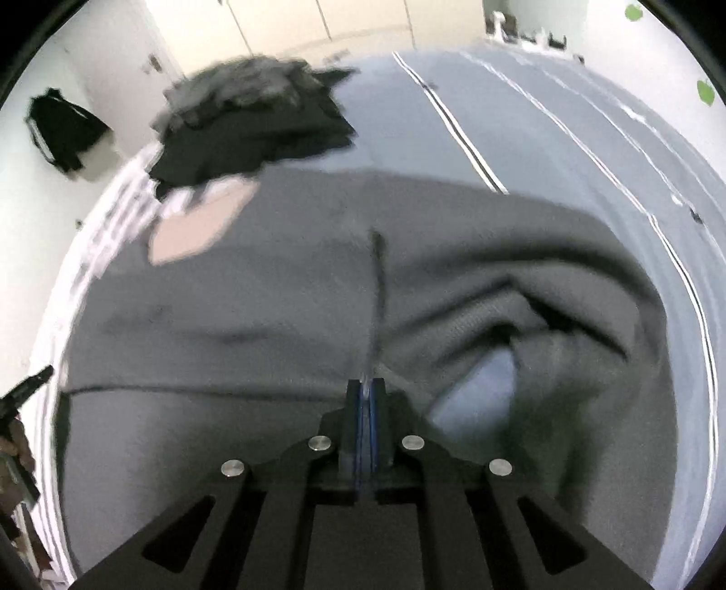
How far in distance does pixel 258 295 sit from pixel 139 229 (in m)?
0.37

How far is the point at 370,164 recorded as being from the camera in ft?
0.89

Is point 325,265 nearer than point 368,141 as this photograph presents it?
Yes

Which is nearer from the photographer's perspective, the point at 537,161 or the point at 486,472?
the point at 486,472

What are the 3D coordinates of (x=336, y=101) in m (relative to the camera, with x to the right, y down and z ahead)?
(-0.045, -0.372, 0.379)

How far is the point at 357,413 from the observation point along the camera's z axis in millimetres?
97

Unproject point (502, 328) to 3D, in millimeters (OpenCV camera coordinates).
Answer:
(72, 6, 131)

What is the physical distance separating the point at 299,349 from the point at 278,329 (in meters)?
0.02

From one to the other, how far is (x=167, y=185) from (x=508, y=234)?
49.2 cm

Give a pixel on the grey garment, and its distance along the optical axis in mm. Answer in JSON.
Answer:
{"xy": [272, 309], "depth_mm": 176}

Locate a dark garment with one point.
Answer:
(63,132)

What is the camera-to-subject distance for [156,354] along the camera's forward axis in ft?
0.61

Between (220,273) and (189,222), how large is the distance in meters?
0.15

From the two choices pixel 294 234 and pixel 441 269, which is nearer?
pixel 441 269

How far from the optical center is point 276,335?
0.548ft

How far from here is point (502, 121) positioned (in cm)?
26.5

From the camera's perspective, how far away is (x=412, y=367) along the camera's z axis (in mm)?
135

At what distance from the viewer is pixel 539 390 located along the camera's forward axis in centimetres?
11.4

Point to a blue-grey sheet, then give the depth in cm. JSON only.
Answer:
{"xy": [566, 150], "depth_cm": 22.2}

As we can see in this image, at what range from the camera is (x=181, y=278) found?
0.22 meters
